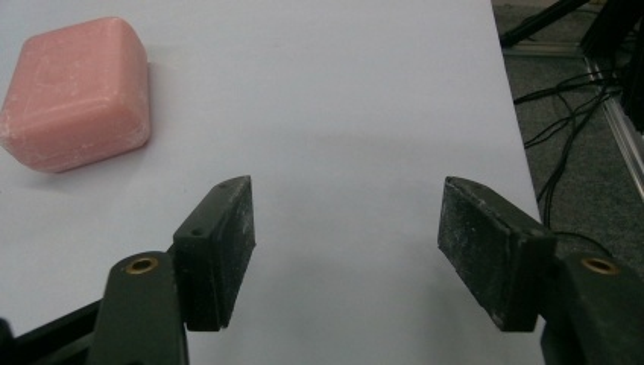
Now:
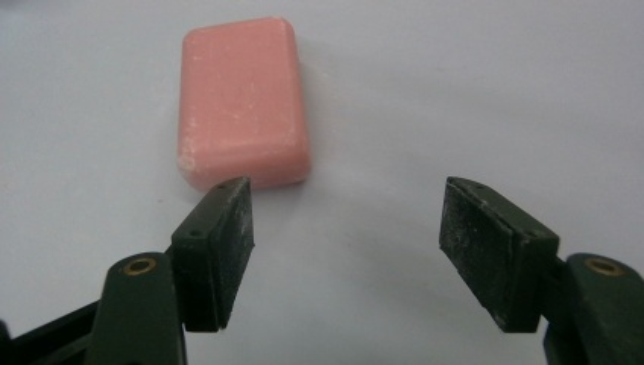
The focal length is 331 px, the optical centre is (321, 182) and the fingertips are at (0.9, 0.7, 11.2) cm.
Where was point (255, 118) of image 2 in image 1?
[74, 85]
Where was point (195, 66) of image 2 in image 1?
[27, 58]
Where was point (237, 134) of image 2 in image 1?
[55, 99]
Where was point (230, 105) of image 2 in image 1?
[52, 79]
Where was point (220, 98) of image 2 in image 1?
[45, 76]
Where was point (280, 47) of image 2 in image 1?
[110, 34]
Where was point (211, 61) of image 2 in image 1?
[43, 52]
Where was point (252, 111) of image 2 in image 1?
[73, 80]
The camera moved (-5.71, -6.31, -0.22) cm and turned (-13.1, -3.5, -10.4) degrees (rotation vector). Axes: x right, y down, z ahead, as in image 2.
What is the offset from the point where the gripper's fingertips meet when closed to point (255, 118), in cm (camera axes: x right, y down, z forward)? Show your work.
Match in image 1: (74, 85)
Lens distortion: small
With the camera's turn undone = (74, 85) rotated by (13.1, 3.5, 10.4) degrees = (108, -44)
Parallax in y = -44 − 118 = -162 px
Pixels from centre = -44 − 182 = -226 px
Depth = (focal length × move down − pixels from centre × move ahead) / parallax = (331 × (-6.31) − (-226) × (-0.22)) / (-162) = (-2088.61 − 49.72) / (-162) = -2138.33 / (-162) = 13.2 cm
Right of the camera = (x − centre x) × depth / focal length = (255 − 321) × 13.2 / 331 = -2.6 cm
Down from the camera = (y − centre y) × depth / focal length = (118 − 182) × 13.2 / 331 = -2.6 cm
From the fingertips = (right, down, depth) − fingertips = (-2.6, -2.6, 13.2) − (0.9, 0.7, 11.2) = (-3.5, -3.3, 2.0) cm
Between the fingers? no
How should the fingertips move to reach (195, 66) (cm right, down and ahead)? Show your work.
Match in image 1: (27, 58)
Lens distortion: small
With the camera's turn undone = (27, 58) rotated by (13.1, 3.5, 10.4) degrees = (60, -85)
Parallax in y = -85 − 66 = -151 px
Pixels from centre = -85 − 182 = -267 px
Depth = (focal length × move down − pixels from centre × move ahead) / parallax = (331 × (-6.31) − (-267) × (-0.22)) / (-151) = (-2088.61 − 58.74) / (-151) = -2147.35 / (-151) = 14.2 cm
Right of the camera = (x − centre x) × depth / focal length = (195 − 321) × 14.2 / 331 = -5.4 cm
Down from the camera = (y − centre y) × depth / focal length = (66 − 182) × 14.2 / 331 = -5.0 cm
From the fingertips = (right, down, depth) − fingertips = (-5.4, -5.0, 14.2) − (0.9, 0.7, 11.2) = (-6.3, -5.7, 3.0) cm
Between the fingers? no
